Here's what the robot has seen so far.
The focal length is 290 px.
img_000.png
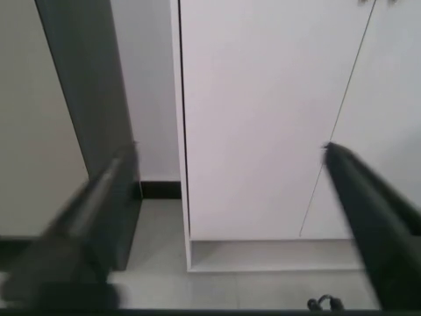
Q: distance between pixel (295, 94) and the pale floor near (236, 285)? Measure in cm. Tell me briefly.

About 50.5 centimetres apart.

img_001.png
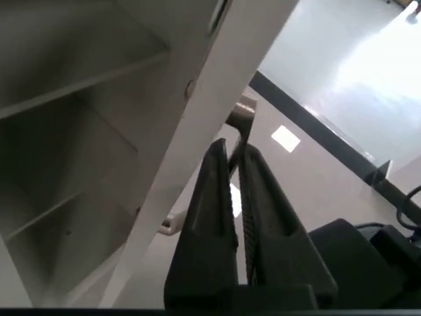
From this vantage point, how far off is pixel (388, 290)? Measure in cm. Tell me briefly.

25.1 centimetres or so.

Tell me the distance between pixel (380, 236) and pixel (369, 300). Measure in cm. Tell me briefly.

About 8.4 centimetres, straight-line.

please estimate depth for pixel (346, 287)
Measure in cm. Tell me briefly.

I'd say 25.0 centimetres.

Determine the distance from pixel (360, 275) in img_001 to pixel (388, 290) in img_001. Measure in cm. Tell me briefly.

Roughly 2.6 centimetres in a straight line.

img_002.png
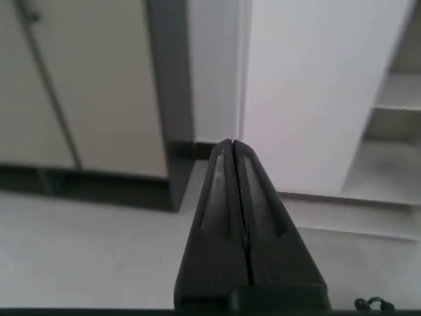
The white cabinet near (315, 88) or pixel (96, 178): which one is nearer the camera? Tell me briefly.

Closer: the white cabinet near (315, 88)

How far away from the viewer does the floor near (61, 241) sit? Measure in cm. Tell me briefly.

The depth is 79.8 centimetres.

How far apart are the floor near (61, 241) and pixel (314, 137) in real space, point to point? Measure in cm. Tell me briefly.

Somewhere around 73.6 centimetres.

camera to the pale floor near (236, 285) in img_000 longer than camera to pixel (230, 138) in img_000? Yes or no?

Yes.

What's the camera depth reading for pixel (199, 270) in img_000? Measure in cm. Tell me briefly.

That's 74.6 centimetres.

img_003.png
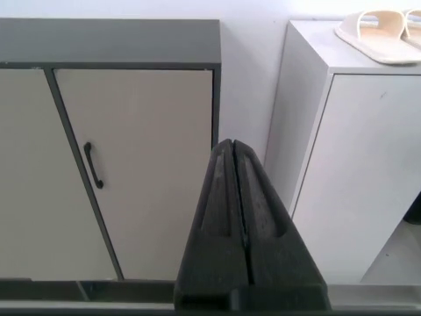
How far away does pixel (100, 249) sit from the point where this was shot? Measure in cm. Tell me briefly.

Depth: 75.0 centimetres.

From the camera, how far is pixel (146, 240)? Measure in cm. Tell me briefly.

I'd estimate 73.4 centimetres.

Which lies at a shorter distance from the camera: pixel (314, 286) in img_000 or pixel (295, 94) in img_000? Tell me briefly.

It looks like pixel (295, 94) in img_000 is nearer.

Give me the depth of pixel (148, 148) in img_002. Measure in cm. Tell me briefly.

Somewhere near 74.0 centimetres.

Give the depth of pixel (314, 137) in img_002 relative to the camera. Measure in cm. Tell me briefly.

About 64.9 centimetres.

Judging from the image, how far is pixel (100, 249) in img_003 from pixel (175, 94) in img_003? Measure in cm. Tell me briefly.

48.7 centimetres

